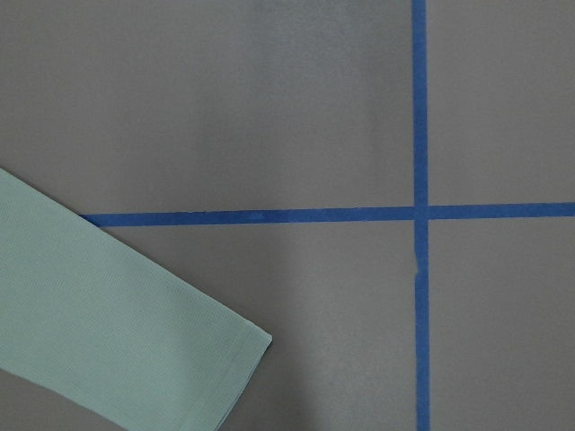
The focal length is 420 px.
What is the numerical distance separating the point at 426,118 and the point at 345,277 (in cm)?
13.0

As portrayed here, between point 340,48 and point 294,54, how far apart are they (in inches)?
1.32

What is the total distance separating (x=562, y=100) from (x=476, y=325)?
172mm

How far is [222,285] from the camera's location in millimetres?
316

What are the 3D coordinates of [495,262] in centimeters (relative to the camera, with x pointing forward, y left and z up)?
(30.1, -15.0, -3.5)

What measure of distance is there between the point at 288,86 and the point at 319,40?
0.129ft

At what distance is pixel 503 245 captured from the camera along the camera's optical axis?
30.0 centimetres

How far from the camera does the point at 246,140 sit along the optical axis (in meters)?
0.31

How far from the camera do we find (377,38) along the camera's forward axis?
0.30 metres

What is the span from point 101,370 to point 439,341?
26.0cm

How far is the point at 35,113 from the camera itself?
318 millimetres

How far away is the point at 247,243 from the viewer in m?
0.31

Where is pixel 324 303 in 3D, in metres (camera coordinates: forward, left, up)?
(0.311, -0.027, -0.067)

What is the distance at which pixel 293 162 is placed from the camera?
1.008 feet

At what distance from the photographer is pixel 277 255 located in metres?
0.31

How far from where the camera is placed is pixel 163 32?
30.9cm

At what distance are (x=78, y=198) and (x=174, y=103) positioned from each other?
0.344ft

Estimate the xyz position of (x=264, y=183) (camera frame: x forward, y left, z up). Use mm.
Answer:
(309, 18, 23)
